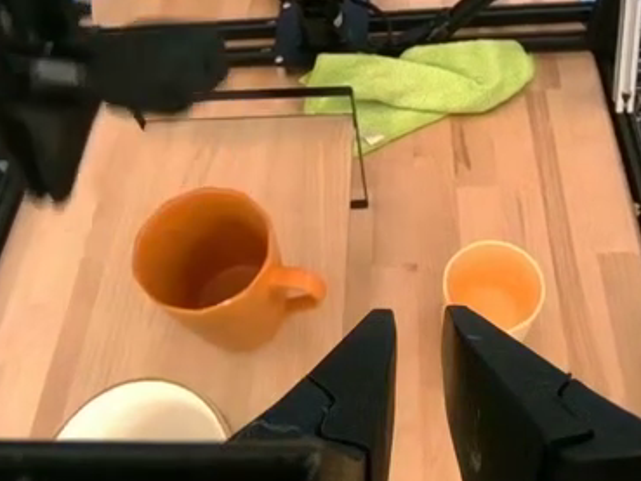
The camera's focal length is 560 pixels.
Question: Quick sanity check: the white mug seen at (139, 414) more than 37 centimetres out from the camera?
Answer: no

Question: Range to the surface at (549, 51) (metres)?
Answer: about 0.726 metres

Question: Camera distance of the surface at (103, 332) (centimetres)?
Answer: about 43.5 centimetres

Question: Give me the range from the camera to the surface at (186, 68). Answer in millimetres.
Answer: about 242 millimetres

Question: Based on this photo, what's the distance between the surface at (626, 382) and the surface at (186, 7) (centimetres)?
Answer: about 78.1 centimetres

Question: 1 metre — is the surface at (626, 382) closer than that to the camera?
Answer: yes

